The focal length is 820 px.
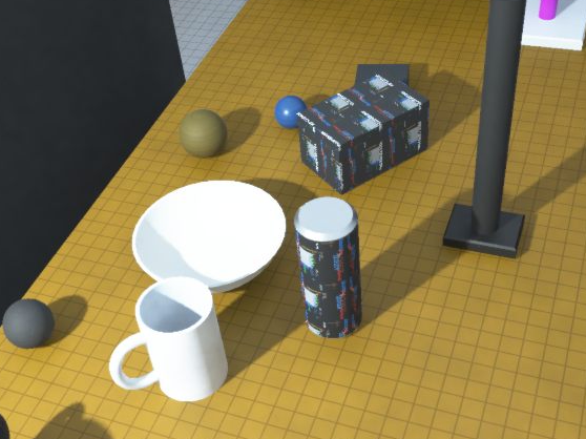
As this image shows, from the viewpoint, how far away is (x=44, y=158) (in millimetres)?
1133

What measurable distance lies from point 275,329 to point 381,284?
0.114 metres

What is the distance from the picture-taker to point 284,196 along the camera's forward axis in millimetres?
907

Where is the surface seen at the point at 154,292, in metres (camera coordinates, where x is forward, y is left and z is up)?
(0.701, 0.119, -0.063)

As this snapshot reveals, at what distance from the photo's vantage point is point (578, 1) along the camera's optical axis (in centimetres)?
111.9

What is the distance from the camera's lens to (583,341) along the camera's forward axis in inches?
28.78

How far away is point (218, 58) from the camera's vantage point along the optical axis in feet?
3.706

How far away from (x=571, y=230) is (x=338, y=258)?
0.283m

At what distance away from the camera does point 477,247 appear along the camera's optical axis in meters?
0.814

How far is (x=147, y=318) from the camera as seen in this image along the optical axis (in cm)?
70.3

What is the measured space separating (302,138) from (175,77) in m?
0.610

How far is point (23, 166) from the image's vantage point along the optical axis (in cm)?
109.2

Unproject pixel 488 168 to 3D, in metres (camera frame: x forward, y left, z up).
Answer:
(0.761, -0.178, 0.046)

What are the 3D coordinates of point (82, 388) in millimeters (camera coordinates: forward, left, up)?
(738, 192, -154)

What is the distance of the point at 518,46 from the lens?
679 millimetres

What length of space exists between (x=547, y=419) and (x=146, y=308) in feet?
1.134
